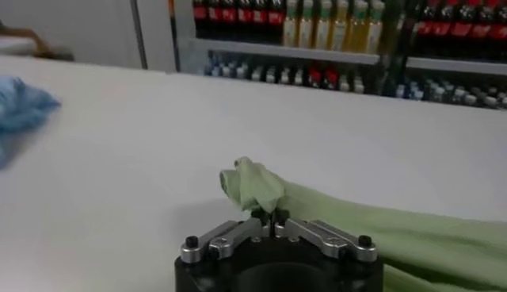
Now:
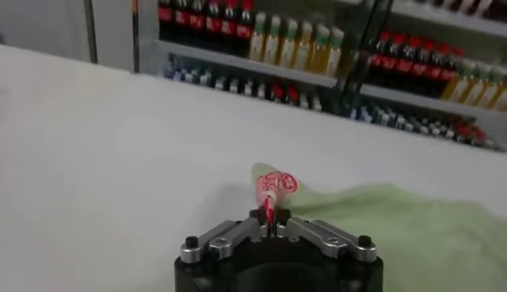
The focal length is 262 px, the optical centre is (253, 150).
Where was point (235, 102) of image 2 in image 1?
[262, 91]
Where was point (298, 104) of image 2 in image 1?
[337, 86]
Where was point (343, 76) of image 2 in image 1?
[386, 51]
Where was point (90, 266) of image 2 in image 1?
[125, 240]
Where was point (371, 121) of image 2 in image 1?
[423, 98]
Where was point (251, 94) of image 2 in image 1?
[288, 82]
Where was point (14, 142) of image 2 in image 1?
[72, 142]
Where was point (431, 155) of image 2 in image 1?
[481, 127]
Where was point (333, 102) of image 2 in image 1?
[377, 80]
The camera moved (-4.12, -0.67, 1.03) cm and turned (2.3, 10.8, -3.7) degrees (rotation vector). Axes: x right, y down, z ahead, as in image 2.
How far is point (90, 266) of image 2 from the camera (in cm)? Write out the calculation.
In image 1: (125, 240)
Lens distortion: small
Corrected for the turn = (125, 240) rotated by (-2.3, -10.8, 3.7) degrees = (47, 253)
Shift in x = 47 - 90 = -43 px
Pixels from centre = 47 - 253 = -206 px
Depth = (focal length · move right - pixels from centre · move ahead) / shift = (262 · (-4.12) - (-206) · 1.03) / (-43) = (-1079.44 - (-212.18)) / (-43) = -867.26 / (-43) = 20.2 cm
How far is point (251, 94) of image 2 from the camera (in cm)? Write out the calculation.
In image 1: (288, 82)
Lens distortion: small
Corrected for the turn = (288, 82) rotated by (-2.3, -10.8, 3.7) degrees = (242, 94)
Shift in x = 242 - 251 = -9 px, too small to triangulate
Estimated depth ≈ 131.2 cm
